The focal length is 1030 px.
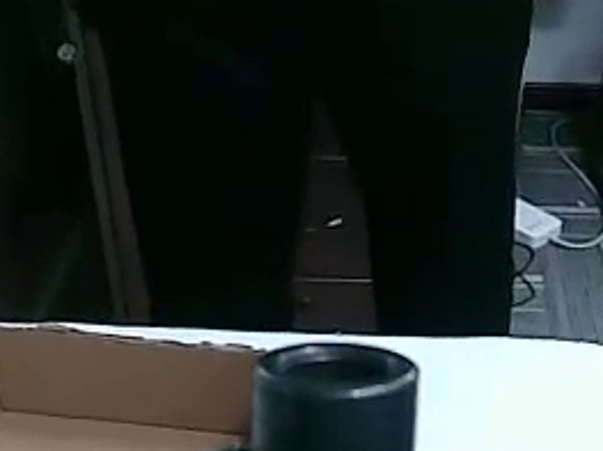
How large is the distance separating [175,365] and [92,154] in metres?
0.810

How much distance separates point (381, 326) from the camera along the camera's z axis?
1097mm

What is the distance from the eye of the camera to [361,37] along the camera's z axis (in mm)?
857

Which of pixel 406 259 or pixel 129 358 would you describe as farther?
pixel 406 259

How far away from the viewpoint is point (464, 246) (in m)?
0.986

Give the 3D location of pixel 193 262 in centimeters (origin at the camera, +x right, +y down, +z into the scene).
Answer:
(-10.1, 3.5, 97.6)

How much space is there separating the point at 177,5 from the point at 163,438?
1.540 feet

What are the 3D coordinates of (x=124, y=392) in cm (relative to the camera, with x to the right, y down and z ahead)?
(-7.7, 7.3, 45.0)

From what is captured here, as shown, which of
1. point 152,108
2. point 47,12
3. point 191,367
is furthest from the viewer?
point 47,12

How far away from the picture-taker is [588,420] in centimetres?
45.2

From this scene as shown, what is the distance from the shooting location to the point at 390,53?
0.858m

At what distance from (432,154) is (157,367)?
0.526 meters

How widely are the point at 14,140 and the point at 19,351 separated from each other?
1.232 metres

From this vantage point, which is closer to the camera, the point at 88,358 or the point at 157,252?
the point at 88,358

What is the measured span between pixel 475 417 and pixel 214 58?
48.3cm

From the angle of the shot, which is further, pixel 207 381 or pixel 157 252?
pixel 157 252

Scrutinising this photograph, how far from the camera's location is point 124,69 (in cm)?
89.0

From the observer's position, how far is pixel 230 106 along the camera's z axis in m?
0.883

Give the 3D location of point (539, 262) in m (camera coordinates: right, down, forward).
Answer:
(0.376, 0.057, 1.609)

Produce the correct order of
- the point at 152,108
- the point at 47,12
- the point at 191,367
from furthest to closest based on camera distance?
1. the point at 47,12
2. the point at 152,108
3. the point at 191,367

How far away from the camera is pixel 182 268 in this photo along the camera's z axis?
98.3 centimetres

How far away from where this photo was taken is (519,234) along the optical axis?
1.618m

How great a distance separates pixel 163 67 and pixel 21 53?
878mm
